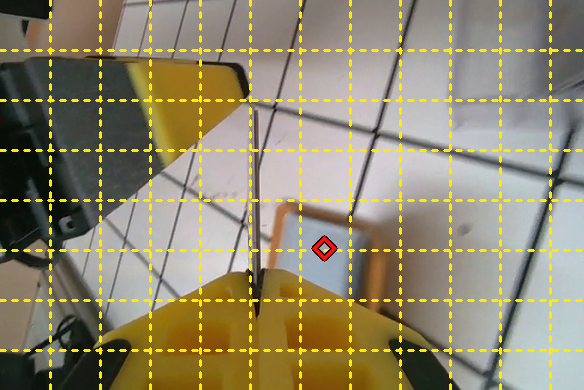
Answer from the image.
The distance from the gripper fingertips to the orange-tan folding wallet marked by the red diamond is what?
18.4 cm
